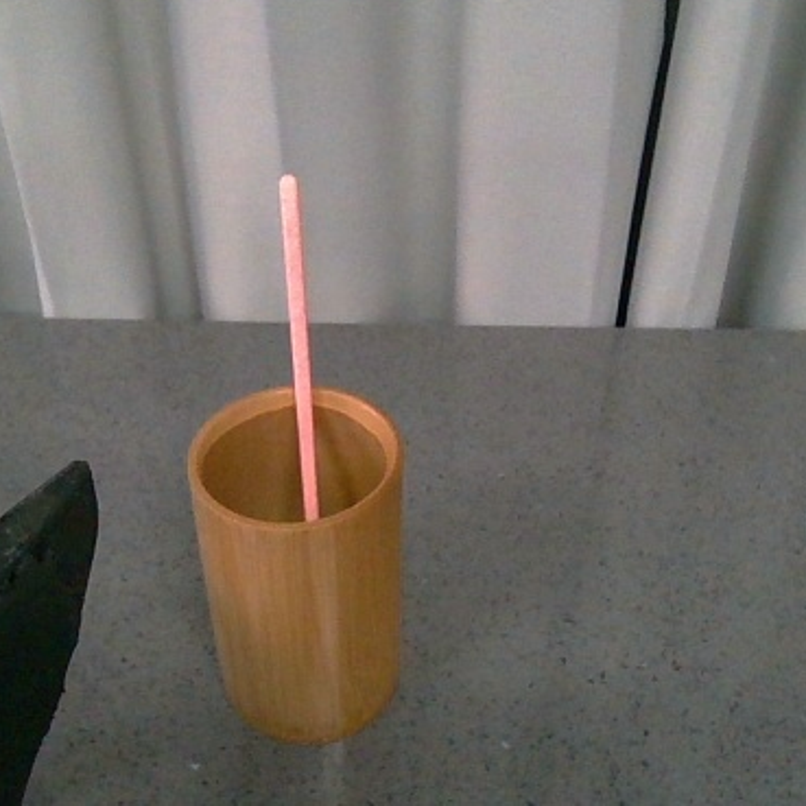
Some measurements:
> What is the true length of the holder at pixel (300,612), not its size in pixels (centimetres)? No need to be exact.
~13 centimetres
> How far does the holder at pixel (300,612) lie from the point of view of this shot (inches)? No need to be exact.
~13 inches
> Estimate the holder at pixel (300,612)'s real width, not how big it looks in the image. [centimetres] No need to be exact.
~8 centimetres
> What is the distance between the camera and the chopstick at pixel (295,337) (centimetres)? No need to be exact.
~35 centimetres
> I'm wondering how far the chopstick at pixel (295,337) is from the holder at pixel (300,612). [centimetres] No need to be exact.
~11 centimetres
